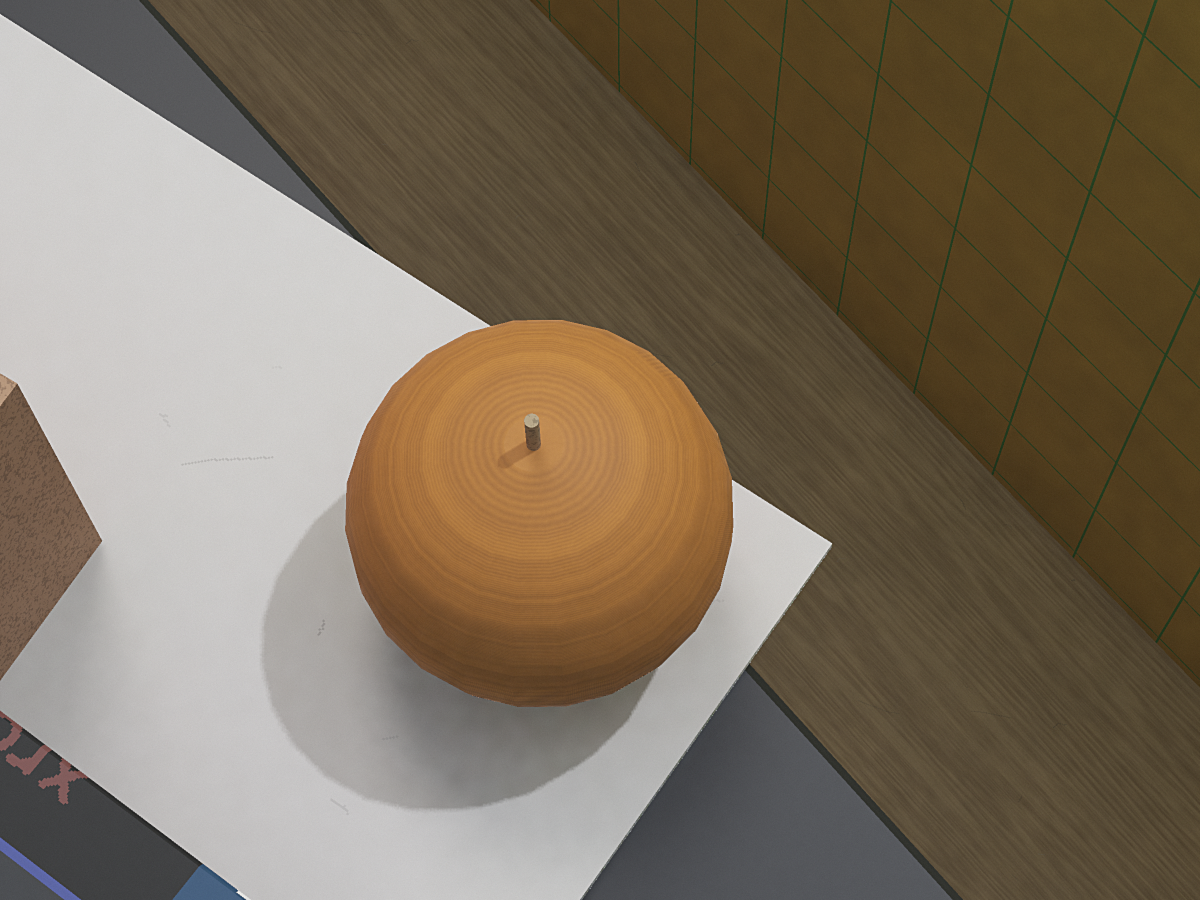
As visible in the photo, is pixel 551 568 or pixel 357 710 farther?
pixel 357 710

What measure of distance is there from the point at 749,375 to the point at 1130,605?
214 millimetres

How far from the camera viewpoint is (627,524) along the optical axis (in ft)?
1.43

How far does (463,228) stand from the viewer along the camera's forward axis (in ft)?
4.25

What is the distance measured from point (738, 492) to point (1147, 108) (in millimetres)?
452

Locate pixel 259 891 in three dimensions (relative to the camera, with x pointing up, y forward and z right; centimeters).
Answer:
(-8.1, 47.3, -6.3)

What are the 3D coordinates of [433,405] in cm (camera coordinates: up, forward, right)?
(0.8, 44.5, -2.9)

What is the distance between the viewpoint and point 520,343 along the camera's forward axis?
17.72 inches

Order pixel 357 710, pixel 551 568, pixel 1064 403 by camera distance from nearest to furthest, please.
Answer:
pixel 551 568
pixel 357 710
pixel 1064 403

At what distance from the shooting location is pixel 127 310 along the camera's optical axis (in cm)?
51.9

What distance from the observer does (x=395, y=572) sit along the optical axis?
444mm

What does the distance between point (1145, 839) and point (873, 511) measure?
0.652 ft

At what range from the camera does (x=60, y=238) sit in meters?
0.53

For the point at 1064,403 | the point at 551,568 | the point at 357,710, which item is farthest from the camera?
the point at 1064,403

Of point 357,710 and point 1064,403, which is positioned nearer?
point 357,710

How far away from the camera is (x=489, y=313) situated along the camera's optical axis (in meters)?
1.28

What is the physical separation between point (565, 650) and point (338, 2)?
955mm

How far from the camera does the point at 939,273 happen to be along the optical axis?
3.742 feet

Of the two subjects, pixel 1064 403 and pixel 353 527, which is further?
pixel 1064 403

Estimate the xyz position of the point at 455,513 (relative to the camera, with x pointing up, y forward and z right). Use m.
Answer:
(-0.011, 0.436, -0.024)

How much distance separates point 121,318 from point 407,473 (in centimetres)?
10.4

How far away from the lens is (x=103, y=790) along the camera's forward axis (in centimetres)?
41.4

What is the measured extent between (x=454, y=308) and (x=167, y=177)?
0.07 metres
